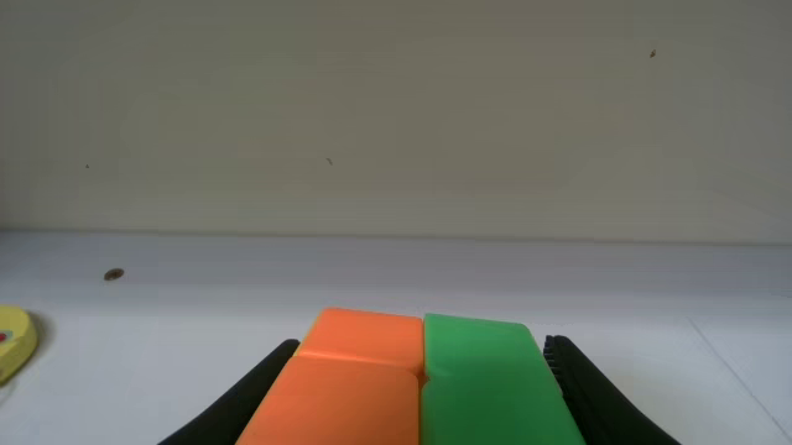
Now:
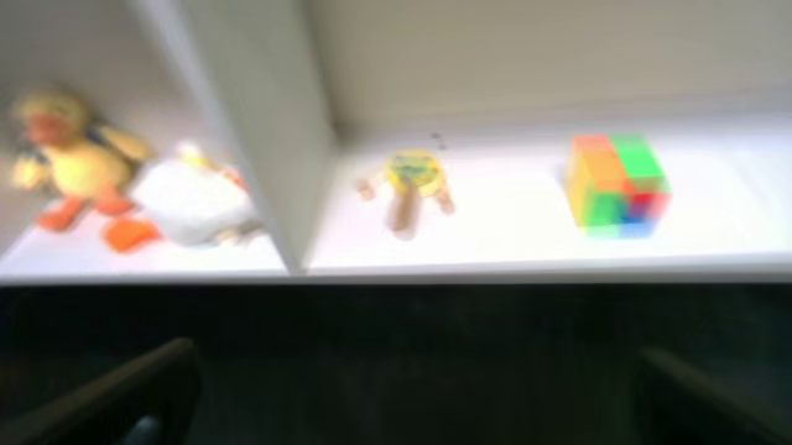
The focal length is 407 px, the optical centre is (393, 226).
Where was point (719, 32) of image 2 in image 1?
[637, 139]
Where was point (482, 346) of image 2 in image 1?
out of view
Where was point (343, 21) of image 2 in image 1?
out of view
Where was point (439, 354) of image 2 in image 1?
out of view
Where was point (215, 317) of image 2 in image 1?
out of view
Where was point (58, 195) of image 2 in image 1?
out of view
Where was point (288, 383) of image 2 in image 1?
out of view
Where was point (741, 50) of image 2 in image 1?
[673, 173]
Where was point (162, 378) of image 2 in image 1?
on the gripper
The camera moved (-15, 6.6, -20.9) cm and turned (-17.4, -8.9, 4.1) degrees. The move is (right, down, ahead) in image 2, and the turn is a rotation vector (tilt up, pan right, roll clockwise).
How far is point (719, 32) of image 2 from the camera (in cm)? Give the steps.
Same point in image 1: (637, 139)
Lens distortion: small
Corrected for the turn = (637, 139) rotated by (17.4, 8.9, -4.1) degrees = (764, -52)
Parallax in y = -52 - 32 = -84 px
Pixels from centre = -52 - 226 = -278 px
Depth = (focal length * move down - pixels from centre * move ahead) / parallax = (407 * 6.6 - (-278) * (-20.9)) / (-84) = (2686.2 - 5810.2) / (-84) = -3124 / (-84) = 37.2 cm
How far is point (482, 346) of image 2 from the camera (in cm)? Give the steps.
Same point in image 1: out of view, so can't triangulate
Depth ≈ 36.0 cm
